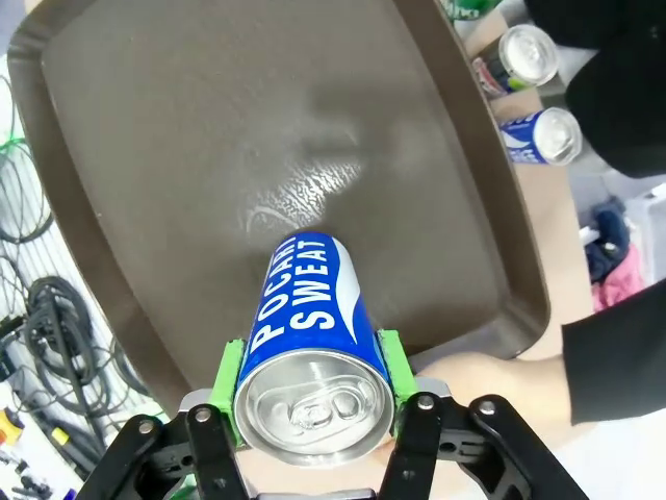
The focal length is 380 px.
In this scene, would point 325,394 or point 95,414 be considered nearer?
point 325,394

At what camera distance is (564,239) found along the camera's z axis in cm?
43.1

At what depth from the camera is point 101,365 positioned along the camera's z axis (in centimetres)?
65.9

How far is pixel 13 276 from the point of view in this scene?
619mm

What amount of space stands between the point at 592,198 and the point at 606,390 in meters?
1.41

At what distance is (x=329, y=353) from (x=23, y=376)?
1.00 m

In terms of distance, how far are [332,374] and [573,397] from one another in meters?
0.19

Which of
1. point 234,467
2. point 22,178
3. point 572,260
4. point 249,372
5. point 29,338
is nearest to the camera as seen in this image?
point 234,467

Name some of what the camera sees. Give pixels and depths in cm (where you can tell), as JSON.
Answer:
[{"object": "blue can", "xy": [307, 345], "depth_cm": 10.7}, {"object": "tray", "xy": [188, 146]}]

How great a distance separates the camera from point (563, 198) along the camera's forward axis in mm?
419

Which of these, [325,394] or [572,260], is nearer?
[325,394]

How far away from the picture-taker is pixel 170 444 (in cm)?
8.9

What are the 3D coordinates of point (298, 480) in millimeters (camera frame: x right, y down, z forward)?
(-58, 361, 544)

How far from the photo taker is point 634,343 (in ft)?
0.58

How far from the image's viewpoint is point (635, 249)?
3.907 feet

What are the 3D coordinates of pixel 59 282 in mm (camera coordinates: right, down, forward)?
(-542, 47, 612)

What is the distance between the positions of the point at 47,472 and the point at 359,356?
1083 mm

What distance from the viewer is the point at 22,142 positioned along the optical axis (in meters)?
0.53
